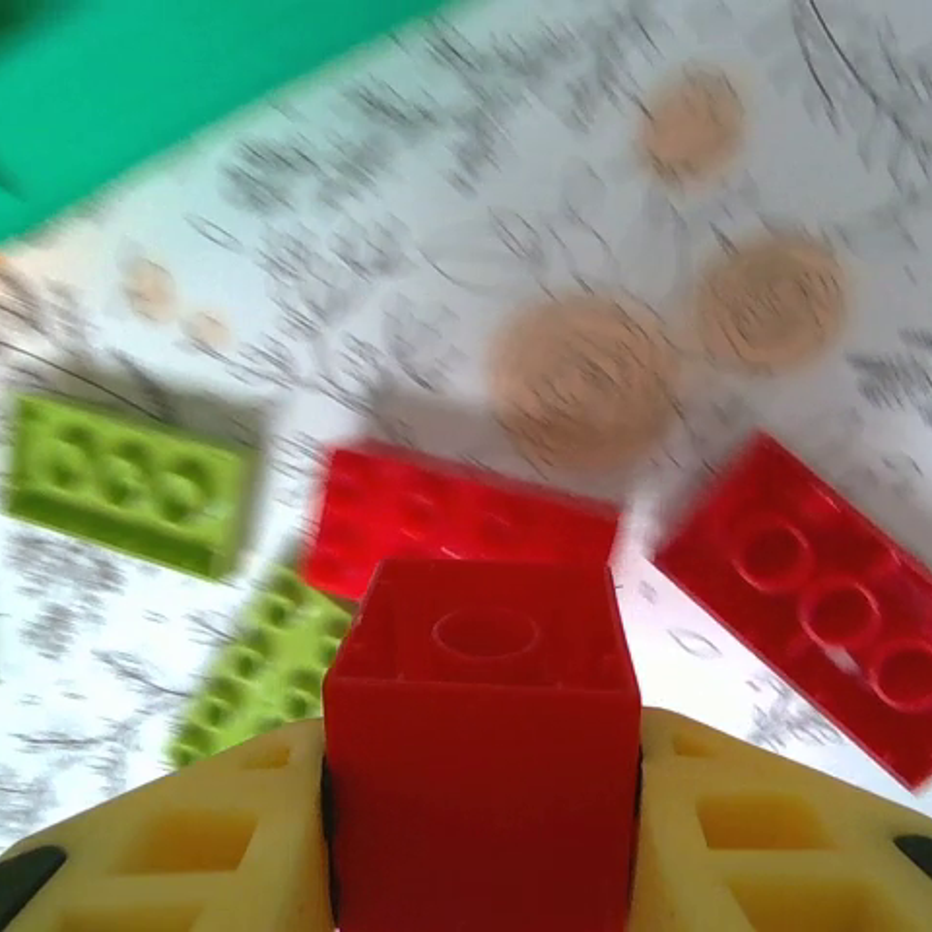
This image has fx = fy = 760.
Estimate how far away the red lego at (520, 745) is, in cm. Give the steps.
Actual span: about 3.1 cm
Opposite edges: (327, 745), (637, 745)
Span in pixels = 637 - 327 = 310 px
Depth = focal length * actual span / span in pixels = 760 * 3.1 / 310 = 7.6 cm
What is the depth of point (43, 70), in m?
0.137
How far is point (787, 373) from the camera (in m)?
0.152
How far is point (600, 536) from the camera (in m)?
0.147
